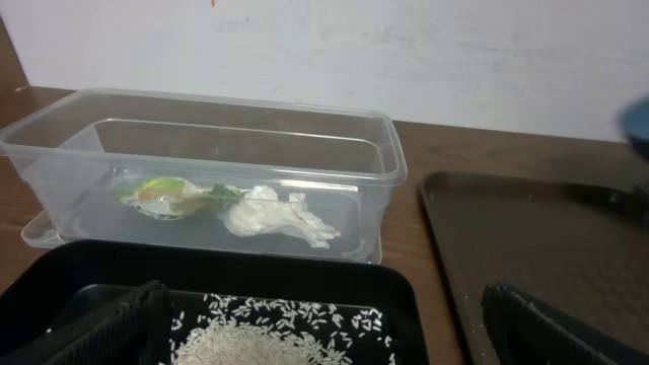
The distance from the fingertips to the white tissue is 19.3 cm.
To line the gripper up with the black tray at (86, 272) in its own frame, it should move 18.6 cm to the left and 10.1 cm down.
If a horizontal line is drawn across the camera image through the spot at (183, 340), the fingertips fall above it.
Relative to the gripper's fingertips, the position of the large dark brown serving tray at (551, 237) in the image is higher.
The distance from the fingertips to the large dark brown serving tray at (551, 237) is 35.5 cm.
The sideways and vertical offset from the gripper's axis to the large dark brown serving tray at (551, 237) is 24.2 cm to the right and 13.6 cm down.
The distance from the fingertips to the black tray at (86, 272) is 24.5 cm.
